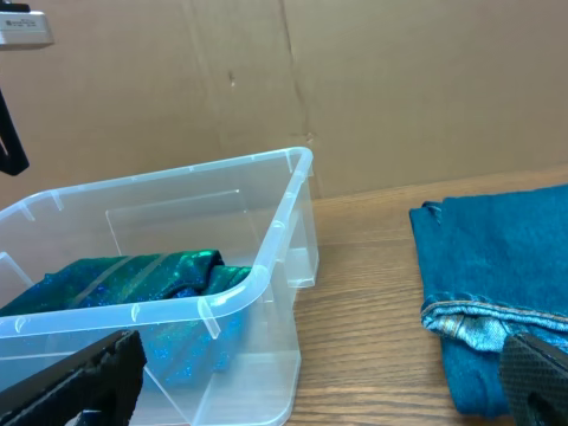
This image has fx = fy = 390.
[request] Which side of the image is free of the garment @ (x=565, y=264), left or right?
[reply] left
[request] Would nudging the camera rightward bring the garment @ (x=565, y=264) closer to the middle of the view?
[reply] yes
